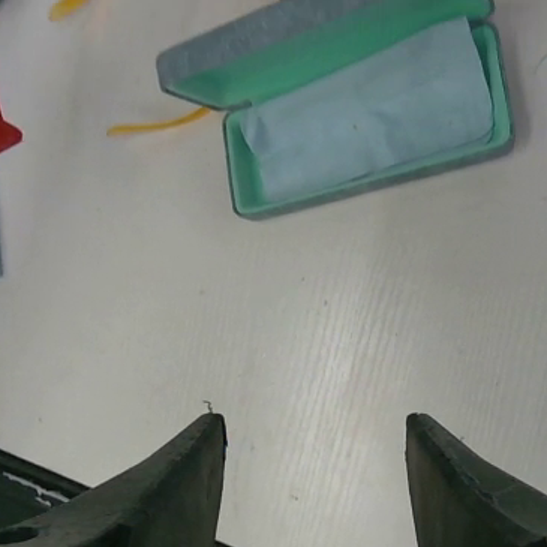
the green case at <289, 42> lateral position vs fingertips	left: 1.2 centimeters
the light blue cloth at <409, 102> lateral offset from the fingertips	right: 5.0 centimeters
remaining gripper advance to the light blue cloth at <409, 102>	22.5 centimeters
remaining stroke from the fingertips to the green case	20.1 centimeters
